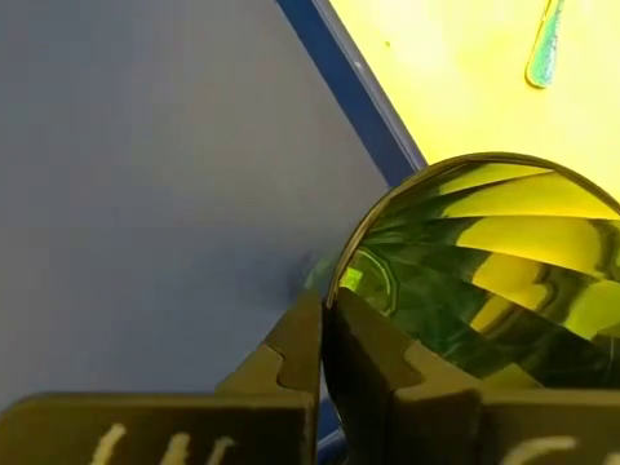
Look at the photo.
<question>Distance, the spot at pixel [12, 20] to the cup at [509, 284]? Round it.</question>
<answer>30 cm</answer>
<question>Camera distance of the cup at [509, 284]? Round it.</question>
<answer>14 cm</answer>
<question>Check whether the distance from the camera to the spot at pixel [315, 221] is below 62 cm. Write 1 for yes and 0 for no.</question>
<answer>1</answer>
